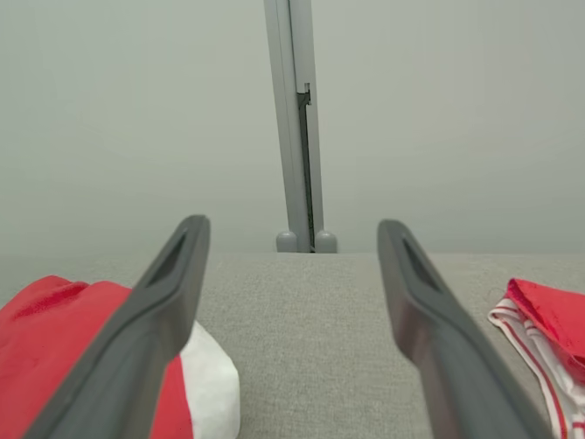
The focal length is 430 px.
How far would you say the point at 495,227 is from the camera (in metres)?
0.689

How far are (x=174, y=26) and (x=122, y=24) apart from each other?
8.5 centimetres

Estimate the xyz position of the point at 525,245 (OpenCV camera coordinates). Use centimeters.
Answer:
(38.3, 4.2, 69.2)

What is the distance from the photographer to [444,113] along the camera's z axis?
2.049 feet

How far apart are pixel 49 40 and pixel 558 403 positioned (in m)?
0.812

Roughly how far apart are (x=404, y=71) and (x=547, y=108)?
0.210 m

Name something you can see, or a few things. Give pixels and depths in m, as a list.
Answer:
- garment (3, 386): 0.214 m

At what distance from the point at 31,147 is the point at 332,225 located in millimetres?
571

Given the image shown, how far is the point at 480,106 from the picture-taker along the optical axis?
61.0 centimetres

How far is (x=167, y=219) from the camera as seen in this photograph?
0.794 m

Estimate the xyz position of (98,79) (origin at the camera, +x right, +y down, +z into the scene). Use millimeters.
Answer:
(-322, -234, 697)

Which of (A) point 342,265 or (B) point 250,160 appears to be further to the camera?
(B) point 250,160

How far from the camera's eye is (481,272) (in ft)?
1.334

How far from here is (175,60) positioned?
2.171ft

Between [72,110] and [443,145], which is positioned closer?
[443,145]

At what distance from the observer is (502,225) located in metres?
0.685

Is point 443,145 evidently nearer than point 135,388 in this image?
No

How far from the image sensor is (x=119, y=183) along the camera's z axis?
778 mm
